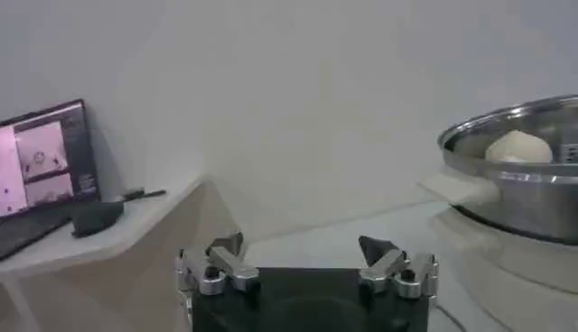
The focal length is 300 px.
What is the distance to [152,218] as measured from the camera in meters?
0.48

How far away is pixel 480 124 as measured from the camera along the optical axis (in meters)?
0.43

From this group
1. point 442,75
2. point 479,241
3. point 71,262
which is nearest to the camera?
point 479,241

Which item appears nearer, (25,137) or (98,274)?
(25,137)

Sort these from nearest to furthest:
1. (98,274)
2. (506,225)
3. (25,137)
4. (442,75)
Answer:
(506,225)
(442,75)
(25,137)
(98,274)

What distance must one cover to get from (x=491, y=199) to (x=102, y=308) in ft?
3.40

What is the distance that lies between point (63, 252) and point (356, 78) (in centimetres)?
61.0

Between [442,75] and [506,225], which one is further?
[442,75]

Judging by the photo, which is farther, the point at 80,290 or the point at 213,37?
the point at 80,290

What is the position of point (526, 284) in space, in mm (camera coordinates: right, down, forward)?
(250, 123, 309)

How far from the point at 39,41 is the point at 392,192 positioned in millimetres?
914

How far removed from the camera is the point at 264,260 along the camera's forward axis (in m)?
0.67

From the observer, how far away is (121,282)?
0.85 meters

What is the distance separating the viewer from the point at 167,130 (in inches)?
28.49

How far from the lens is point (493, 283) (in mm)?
347

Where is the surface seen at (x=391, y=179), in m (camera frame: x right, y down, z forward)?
(0.244, 0.032, 0.696)

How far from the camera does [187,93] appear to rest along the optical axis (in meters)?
0.70

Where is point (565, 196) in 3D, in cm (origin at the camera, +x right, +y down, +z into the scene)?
(23.2, 2.5, 24.6)

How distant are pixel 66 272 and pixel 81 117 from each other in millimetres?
473

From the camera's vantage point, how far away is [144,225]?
45.8cm

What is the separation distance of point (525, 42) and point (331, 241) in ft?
1.84

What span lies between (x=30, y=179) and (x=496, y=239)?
0.95 metres

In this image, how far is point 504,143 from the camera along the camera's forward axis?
411 millimetres
